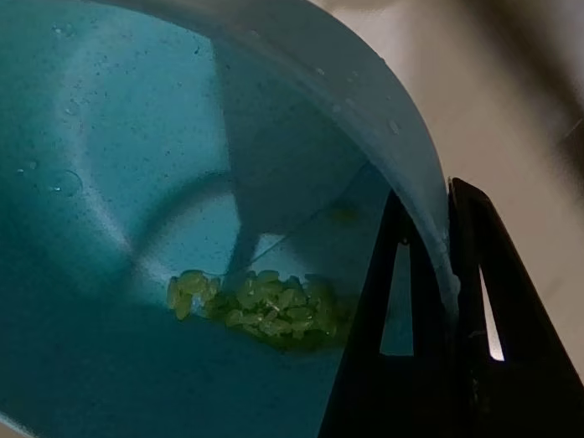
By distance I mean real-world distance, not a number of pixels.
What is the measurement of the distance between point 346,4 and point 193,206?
231 mm

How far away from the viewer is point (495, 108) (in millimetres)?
315

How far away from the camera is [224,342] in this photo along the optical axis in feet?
0.561

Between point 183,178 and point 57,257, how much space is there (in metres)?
0.042

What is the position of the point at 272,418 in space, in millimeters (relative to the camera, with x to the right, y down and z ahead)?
(-5, 56, 156)

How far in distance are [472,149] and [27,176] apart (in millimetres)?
256

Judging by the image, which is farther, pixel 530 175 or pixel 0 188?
pixel 530 175

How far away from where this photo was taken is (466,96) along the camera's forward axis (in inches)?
12.70

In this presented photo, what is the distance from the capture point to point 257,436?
153 millimetres

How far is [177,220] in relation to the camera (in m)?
0.171

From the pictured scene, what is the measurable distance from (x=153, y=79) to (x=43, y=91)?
0.025 m

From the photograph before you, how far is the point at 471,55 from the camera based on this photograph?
1.029ft

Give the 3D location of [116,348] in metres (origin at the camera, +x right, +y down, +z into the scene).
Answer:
(-0.049, 0.038, 0.167)

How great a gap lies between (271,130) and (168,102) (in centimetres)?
2.7

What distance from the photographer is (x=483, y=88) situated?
315 millimetres

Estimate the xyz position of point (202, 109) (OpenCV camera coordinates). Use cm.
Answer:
(-2.2, -2.9, 14.7)

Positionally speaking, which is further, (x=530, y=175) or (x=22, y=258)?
(x=530, y=175)

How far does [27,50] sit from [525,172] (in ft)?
0.915

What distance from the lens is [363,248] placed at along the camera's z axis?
0.507 ft

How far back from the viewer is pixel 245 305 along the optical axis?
0.557 feet
